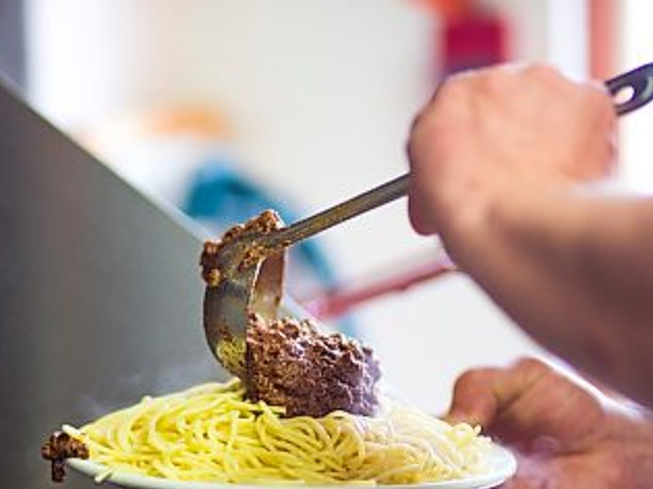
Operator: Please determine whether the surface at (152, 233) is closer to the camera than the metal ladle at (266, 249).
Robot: no
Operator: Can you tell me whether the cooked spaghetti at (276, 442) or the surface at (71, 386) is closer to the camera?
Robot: It looks like the cooked spaghetti at (276, 442) is nearer.
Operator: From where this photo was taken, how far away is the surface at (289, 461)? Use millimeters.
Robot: I'd say 1191 millimeters.
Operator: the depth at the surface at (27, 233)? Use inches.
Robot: It's about 58.2 inches away.
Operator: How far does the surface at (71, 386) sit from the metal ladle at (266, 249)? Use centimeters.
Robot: I get 28.1 centimeters.
